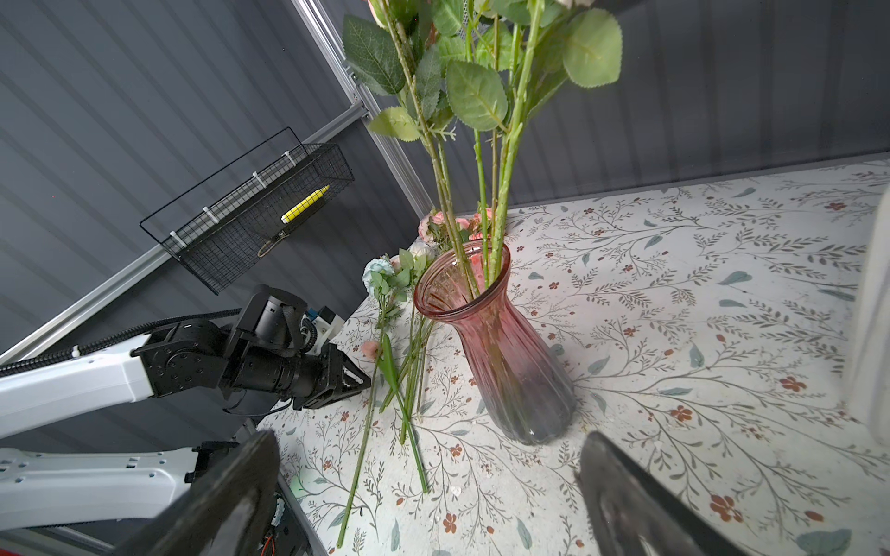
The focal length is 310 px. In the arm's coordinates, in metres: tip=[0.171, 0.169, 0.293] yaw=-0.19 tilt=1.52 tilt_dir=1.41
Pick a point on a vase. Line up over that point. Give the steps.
Vase: at (524, 381)
Going straight down, the gripper lands: below the image
Error right in the image ≈ 0.009 m
Error up in the image ≈ 0.160 m
Image right, in the arm's axes = (cos(yaw), sin(yaw)) = (cos(-0.19), sin(-0.19)) = (0.982, -0.189)
Image up, in the arm's axes = (-sin(yaw), cos(yaw)) = (0.189, 0.982)
Move = error right × image right + error up × image up = 0.009 × (0.982, -0.189) + 0.160 × (0.189, 0.982) = (0.039, 0.155) m
Goal = tip + move = (0.171, 0.169) + (0.039, 0.155) = (0.210, 0.324) m
Distance to move = √(0.039² + 0.155²) = 0.160 m
Lined up before moving (within 0.02 m)? 0.160 ≥ 0.02, so no
